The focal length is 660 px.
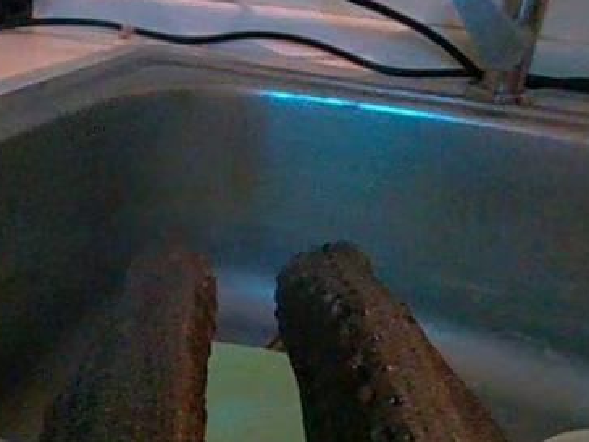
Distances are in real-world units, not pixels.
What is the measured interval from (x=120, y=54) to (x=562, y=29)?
319 millimetres

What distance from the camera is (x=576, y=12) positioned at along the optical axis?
0.48 meters

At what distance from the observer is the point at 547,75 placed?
489 millimetres

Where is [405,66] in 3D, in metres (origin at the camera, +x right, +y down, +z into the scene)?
(0.081, -0.115, 0.494)

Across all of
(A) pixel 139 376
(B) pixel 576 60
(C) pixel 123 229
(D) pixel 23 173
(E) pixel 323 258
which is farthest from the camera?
(B) pixel 576 60

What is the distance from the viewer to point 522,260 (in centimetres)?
43.9

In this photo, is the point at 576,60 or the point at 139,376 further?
the point at 576,60

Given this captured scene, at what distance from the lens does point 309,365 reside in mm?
86

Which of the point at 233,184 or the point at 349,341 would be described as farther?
the point at 233,184

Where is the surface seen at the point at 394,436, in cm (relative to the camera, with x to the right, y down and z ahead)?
(1.0, 2.1, 6.6)

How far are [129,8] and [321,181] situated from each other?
236 mm

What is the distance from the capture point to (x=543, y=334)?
451mm

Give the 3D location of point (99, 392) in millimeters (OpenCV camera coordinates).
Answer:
(-20, 18, 65)

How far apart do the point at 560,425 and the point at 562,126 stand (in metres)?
0.18

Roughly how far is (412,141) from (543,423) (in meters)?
0.19

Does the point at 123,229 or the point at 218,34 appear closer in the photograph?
the point at 123,229

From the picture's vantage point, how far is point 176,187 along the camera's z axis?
1.443 ft

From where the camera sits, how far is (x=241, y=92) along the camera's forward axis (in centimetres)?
43.9

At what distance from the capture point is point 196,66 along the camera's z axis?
45.8cm

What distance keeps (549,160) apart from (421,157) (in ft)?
0.25

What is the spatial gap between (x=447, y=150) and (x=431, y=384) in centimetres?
37.6

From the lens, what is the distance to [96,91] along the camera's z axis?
1.286 ft

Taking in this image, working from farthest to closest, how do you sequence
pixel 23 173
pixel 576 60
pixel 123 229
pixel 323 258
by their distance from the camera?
pixel 576 60 → pixel 123 229 → pixel 23 173 → pixel 323 258
